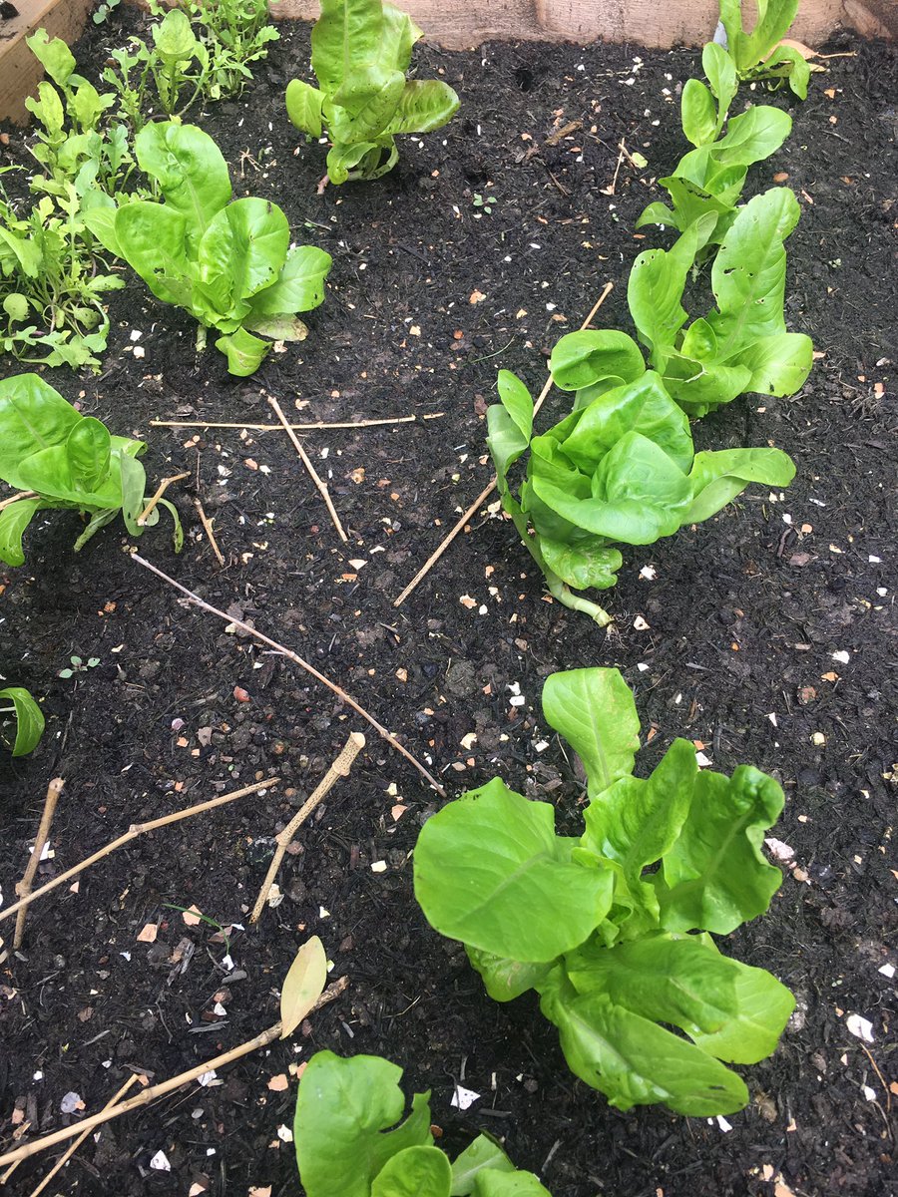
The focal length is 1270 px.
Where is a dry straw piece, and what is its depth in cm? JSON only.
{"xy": [493, 481], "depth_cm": 70.5}
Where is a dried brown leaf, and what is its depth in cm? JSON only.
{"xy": [303, 986], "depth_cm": 53.8}
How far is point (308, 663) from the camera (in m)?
0.63
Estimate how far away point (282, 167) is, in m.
0.86
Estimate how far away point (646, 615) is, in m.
0.66
